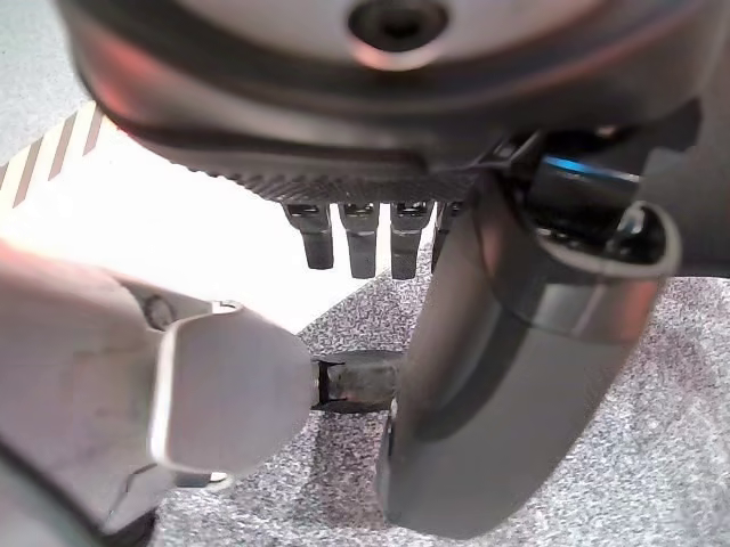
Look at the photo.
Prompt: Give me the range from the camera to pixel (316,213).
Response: 11.8 centimetres

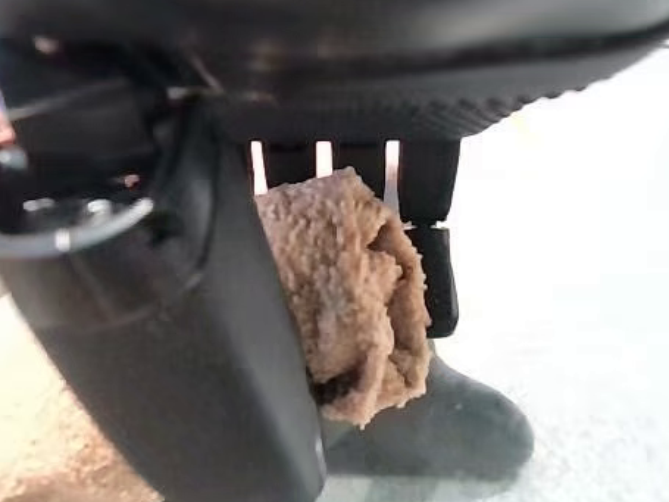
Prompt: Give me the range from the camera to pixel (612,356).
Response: 48.5 centimetres

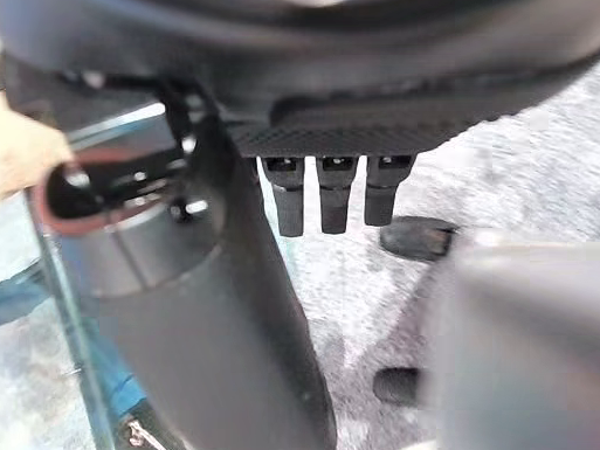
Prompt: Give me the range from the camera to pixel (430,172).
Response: 58.3 centimetres

